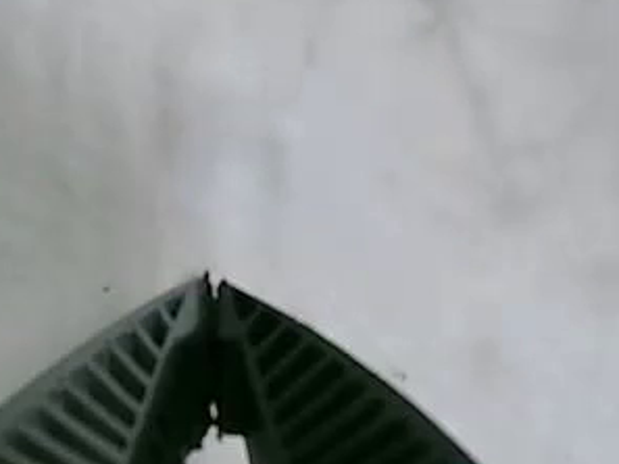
Is it the case that the spot at pixel <288, 452> lies farther from the camera than the spot at pixel <136, 165>? True or false? Answer: False
Estimate the distance from the camera to the spot at pixel <355, 105>. Answer: 13.8 cm
What is the distance between the camera and the spot at pixel <509, 356>? Answer: 14.6 cm
Would you say the spot at pixel <611, 450> lies more than 20 cm from where the camera is? True or false? Answer: False
Give me the depth of the spot at pixel <386, 269>. Answer: 14.4 cm
Between the spot at pixel <136, 165> and the spot at pixel <355, 105>, what's the distance? Answer: 3.5 cm
Tell me how far it is between the spot at pixel <611, 450> and the spot at pixel <509, 356>. Answer: 2.1 cm
What distance separates the spot at pixel <290, 273> from the camera? Answer: 14.6 cm
